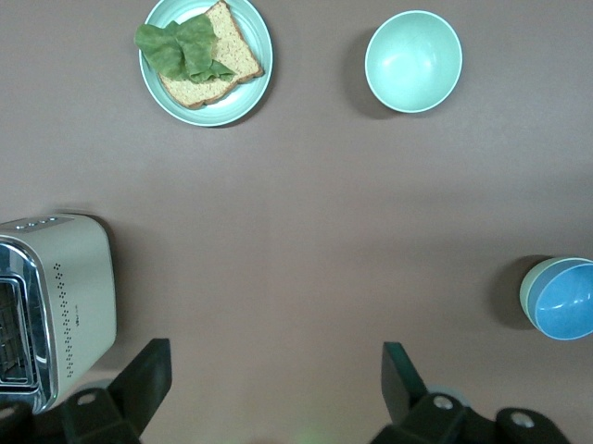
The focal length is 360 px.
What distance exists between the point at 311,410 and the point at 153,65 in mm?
643

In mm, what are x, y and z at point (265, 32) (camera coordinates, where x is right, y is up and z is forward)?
(-49, 281, 519)

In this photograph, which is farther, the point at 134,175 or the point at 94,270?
the point at 134,175

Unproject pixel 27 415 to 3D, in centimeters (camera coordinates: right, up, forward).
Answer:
(-7.5, -5.3, 9.9)

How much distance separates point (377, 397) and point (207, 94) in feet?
1.96

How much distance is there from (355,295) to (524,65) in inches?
17.70

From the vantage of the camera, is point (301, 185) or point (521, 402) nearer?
point (301, 185)

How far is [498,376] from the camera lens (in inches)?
25.38

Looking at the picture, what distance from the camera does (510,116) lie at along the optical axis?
0.56 meters

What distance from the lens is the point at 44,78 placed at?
0.56m

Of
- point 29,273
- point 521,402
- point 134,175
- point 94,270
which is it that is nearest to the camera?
point 29,273

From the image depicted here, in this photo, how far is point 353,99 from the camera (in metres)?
0.56

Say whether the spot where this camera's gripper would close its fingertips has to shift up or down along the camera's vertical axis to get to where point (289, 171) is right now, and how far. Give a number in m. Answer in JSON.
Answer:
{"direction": "up", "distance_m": 0.150}

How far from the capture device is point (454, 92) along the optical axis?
0.55 metres

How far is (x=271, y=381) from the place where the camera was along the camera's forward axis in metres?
0.66

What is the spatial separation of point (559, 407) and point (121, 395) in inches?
31.84

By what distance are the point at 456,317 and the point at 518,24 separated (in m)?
0.47

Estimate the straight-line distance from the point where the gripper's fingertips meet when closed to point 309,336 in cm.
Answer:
49.1

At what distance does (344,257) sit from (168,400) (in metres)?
0.43

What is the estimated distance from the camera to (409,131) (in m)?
0.57

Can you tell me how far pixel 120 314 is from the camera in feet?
2.08

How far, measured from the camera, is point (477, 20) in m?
0.53

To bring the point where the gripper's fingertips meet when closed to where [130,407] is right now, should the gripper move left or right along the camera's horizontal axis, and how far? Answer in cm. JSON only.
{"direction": "left", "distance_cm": 4.5}

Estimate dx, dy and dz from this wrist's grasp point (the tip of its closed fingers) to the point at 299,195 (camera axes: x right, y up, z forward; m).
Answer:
(0.011, 0.112, 0.424)

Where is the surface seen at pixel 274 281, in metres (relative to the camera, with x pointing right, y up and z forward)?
(-0.042, -0.096, 0.618)

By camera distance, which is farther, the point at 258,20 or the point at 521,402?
the point at 521,402

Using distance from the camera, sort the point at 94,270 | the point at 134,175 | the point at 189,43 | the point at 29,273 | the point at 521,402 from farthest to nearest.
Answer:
1. the point at 521,402
2. the point at 134,175
3. the point at 94,270
4. the point at 189,43
5. the point at 29,273
